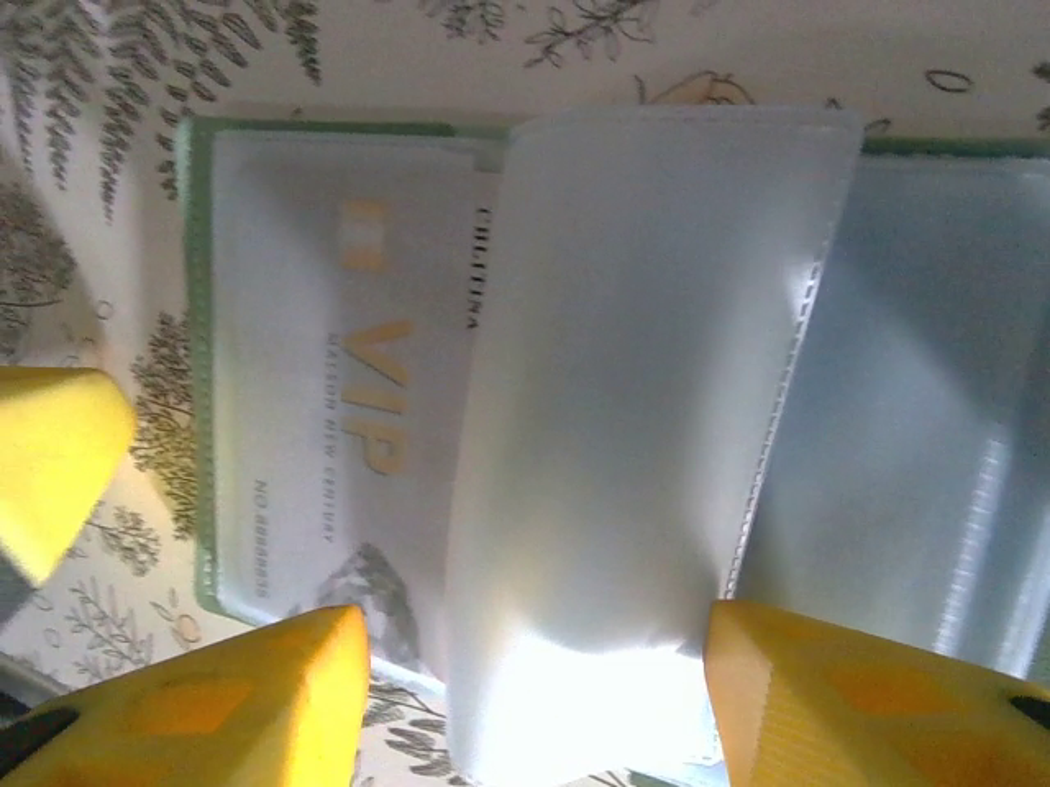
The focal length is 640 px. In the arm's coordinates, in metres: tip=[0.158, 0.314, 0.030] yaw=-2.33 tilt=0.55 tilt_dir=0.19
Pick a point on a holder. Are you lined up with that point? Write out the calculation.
Holder: pixel (919, 361)
Where the gripper would land: (541, 633)
Gap right in the image ≈ 0.048 m
Gap up in the image ≈ 0.040 m
Image right, in the arm's axes = (cos(yaw), sin(yaw)) = (cos(-2.33), sin(-2.33)) = (-0.688, -0.725)
Image up, in the arm's axes = (-sin(yaw), cos(yaw)) = (0.725, -0.688)
Move = gap right * image right + gap up * image up = 0.048 * (-0.688, -0.725) + 0.040 * (0.725, -0.688) = (-0.004, -0.062) m
New position = tip + move = (0.158, 0.314) + (-0.004, -0.062) = (0.154, 0.252) m
Distance to move = sqrt((-0.004)^2 + (-0.062)^2) = 0.062 m
Lined up (within 0.02 m)? 0.062 >= 0.02, so no
